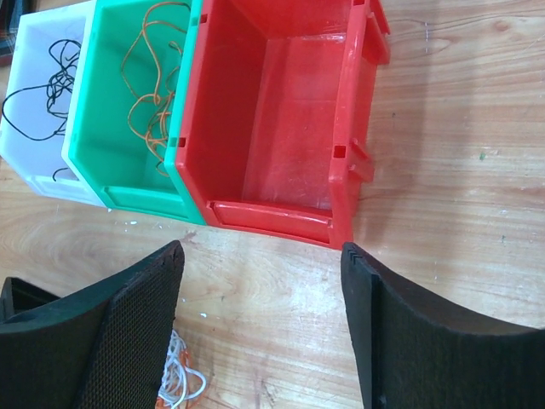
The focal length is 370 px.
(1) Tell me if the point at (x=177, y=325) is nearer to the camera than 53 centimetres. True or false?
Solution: true
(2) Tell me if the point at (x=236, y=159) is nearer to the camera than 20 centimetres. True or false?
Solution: false
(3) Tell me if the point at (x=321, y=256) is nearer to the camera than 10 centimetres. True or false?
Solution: false
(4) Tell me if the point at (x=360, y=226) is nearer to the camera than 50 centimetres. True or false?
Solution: true
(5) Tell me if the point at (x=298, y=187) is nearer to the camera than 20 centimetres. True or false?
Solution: false
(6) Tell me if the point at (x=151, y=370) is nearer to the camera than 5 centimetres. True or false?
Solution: false
